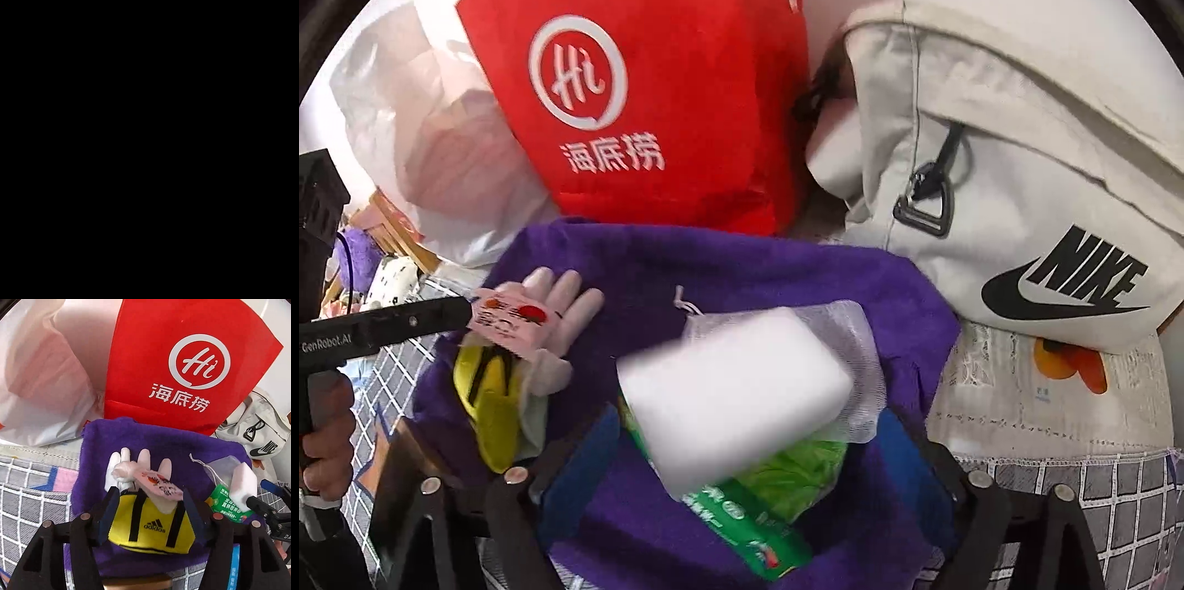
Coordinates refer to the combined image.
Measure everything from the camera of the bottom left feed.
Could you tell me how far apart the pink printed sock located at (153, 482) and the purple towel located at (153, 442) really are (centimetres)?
9.6
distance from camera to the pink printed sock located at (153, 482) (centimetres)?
14.2
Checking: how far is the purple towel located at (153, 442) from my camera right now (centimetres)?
22.7
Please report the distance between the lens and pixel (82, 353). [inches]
8.1
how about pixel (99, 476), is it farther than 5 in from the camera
yes
